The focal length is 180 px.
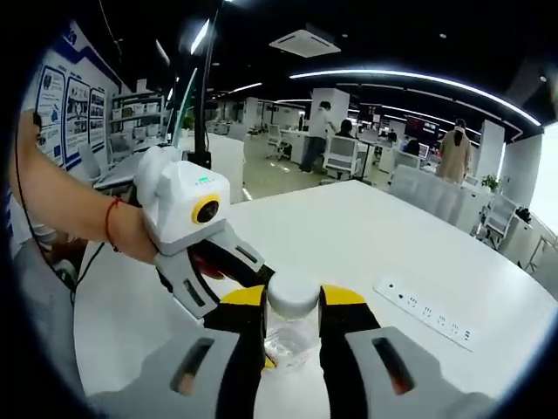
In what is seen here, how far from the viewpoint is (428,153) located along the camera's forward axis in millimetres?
2535

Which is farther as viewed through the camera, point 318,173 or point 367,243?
point 318,173

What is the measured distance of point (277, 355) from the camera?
180 mm

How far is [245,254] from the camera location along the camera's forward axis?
177mm

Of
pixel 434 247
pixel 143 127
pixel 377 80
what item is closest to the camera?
pixel 434 247

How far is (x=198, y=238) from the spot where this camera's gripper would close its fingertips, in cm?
9.5

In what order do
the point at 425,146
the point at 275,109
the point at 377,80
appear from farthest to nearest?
the point at 275,109, the point at 377,80, the point at 425,146

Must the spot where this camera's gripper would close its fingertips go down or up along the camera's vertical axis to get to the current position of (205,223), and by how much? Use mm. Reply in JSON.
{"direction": "up", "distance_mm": 39}

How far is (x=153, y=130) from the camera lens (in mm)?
3121

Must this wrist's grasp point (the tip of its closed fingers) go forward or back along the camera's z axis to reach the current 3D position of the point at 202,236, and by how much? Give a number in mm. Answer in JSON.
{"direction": "forward", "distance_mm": 21}

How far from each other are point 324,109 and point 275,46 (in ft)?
5.201

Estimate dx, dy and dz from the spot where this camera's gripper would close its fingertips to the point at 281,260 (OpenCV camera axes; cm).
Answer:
(-2.7, 6.2, 23.3)

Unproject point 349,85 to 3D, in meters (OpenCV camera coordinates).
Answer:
(1.905, -3.708, 4.769)

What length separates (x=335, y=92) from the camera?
457.9 centimetres

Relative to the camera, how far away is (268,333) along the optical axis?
211 millimetres

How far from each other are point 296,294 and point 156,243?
11.3 centimetres

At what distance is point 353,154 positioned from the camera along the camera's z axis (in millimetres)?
2612

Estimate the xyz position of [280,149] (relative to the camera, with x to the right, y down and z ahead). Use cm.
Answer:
(-23.0, -138.0, 465.3)

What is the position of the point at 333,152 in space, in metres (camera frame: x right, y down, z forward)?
(0.696, -0.793, 2.762)

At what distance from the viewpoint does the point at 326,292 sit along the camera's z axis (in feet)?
0.313

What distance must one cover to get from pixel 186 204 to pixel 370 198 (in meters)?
0.754

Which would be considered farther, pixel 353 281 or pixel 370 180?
pixel 370 180

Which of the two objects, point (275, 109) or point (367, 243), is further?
point (275, 109)

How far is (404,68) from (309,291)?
4.260m

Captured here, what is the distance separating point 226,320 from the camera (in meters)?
0.062

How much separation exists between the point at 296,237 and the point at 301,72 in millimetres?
5096

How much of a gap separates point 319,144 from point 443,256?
328.3cm
